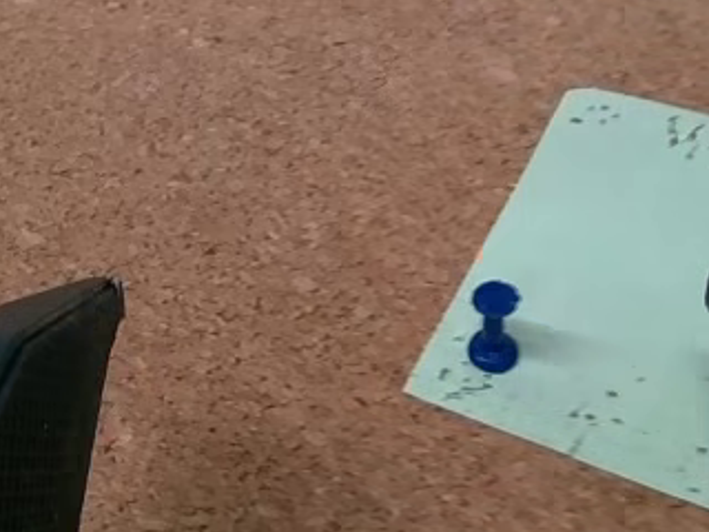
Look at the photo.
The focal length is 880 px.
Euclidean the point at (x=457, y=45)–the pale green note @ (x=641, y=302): 7.3 cm
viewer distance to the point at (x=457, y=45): 18.2 cm
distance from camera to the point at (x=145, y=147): 16.9 cm
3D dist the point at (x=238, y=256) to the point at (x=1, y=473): 8.2 cm
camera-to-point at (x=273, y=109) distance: 17.3 cm
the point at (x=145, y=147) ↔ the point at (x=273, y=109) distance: 2.6 cm
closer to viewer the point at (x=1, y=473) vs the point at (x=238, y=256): the point at (x=1, y=473)
